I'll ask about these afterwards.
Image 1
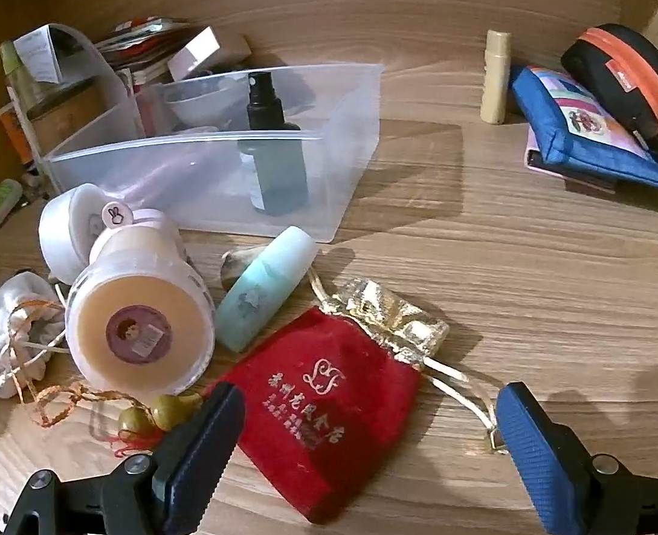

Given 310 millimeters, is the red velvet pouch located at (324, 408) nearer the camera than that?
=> yes
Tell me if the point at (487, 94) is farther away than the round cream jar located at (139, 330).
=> yes
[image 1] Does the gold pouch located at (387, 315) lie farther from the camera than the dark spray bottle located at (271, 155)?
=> no
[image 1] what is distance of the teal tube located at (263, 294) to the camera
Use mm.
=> It's about 178 millimeters away.
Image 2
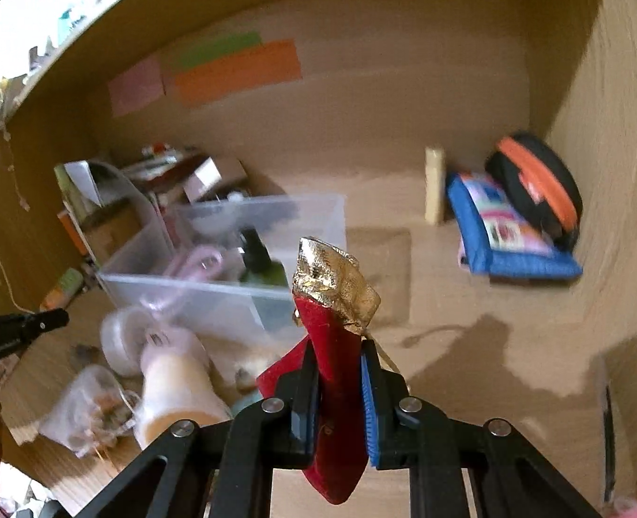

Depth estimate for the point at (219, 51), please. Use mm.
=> That's 335 millimeters.
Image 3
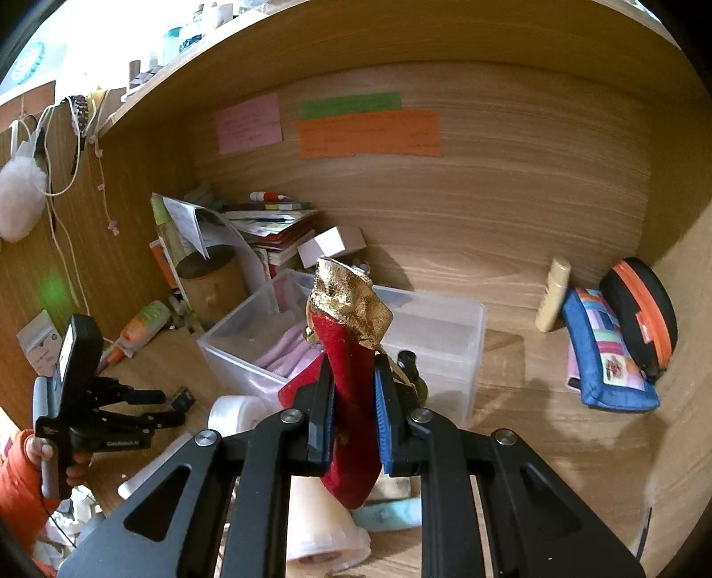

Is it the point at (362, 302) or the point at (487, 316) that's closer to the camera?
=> The point at (362, 302), it seems.
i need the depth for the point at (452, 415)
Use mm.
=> 237 millimeters from the camera.
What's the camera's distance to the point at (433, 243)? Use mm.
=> About 373 millimeters.
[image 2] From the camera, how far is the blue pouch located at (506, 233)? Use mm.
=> 229 millimeters or so.
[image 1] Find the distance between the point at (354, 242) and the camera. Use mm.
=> The point at (354, 242) sits about 224 millimeters away.
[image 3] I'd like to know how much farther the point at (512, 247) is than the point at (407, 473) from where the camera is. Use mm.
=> By about 265 millimeters.
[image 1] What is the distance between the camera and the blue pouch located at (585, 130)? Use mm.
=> Its depth is about 206 millimeters.
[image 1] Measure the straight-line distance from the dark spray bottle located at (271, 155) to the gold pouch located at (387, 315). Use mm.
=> That's roughly 102 millimeters.
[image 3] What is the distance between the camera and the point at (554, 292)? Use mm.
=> It's about 279 millimeters away.
